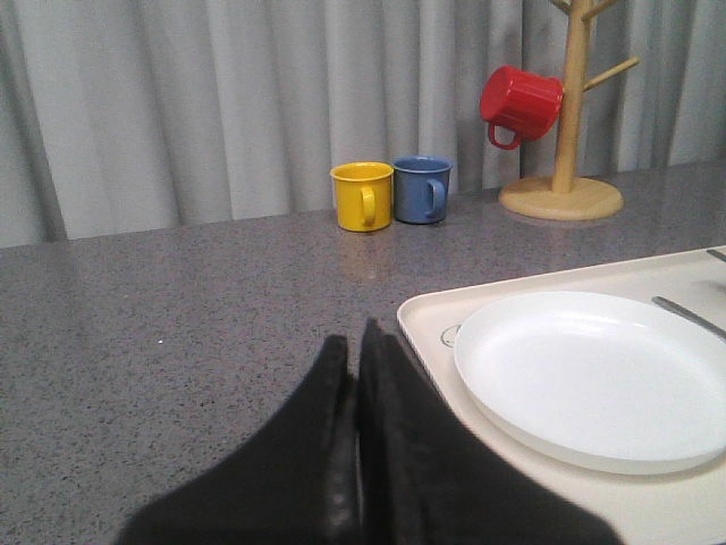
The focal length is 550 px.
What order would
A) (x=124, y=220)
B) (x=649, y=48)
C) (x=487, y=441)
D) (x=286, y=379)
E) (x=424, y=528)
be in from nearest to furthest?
(x=424, y=528), (x=487, y=441), (x=286, y=379), (x=124, y=220), (x=649, y=48)

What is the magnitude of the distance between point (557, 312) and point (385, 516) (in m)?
0.416

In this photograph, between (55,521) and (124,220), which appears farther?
(124,220)

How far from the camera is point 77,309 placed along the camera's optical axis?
528 mm

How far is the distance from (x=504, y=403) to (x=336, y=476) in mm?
323

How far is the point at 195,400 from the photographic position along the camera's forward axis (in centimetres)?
39.2

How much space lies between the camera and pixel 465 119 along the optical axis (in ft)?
2.550

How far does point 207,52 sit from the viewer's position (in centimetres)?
66.3

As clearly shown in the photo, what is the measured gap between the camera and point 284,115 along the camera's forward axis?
2.333 feet

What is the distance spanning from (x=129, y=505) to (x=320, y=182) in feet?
1.663

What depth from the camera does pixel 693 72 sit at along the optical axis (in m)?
0.801

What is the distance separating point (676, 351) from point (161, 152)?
58.1 cm

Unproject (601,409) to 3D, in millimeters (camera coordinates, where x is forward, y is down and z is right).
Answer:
(360, 104, 153)

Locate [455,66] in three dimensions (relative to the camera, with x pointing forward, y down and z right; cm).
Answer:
(73.3, -23.7, 12.0)

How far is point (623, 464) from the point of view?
303 mm

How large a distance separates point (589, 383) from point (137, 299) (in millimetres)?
406

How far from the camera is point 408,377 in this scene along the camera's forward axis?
3.86 inches

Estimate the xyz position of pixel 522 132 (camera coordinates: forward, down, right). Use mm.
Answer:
(664, -137, 188)

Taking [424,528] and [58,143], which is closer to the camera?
[424,528]

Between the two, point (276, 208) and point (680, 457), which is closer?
point (680, 457)

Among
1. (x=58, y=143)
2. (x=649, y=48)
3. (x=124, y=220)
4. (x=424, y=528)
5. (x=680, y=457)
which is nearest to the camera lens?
(x=424, y=528)

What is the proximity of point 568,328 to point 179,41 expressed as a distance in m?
0.528

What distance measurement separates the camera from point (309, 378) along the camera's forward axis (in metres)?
0.100
